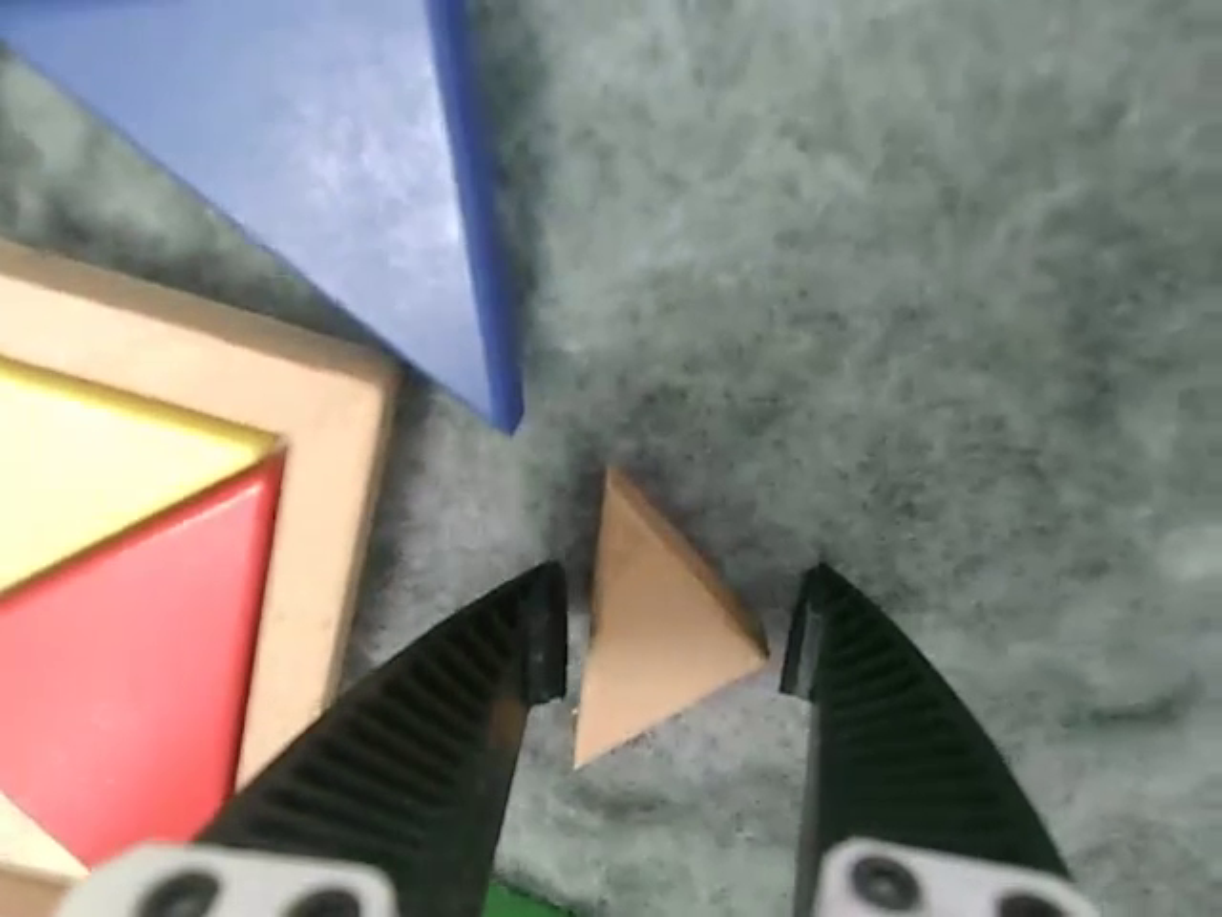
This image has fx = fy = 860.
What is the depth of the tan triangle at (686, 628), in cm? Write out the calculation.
True size ~ 2.2 cm
Opposite edges: (595, 618), (762, 637)
Size in the image = sqrt((762 - 595)**2 + (637 - 618)**2) = 168 px
Distance from the camera = focal length * true size / size in the image = 860 * 2.2 / 168 = 11.3 cm
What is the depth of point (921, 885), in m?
0.07
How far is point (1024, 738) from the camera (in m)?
0.13
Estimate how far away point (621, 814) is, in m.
0.14
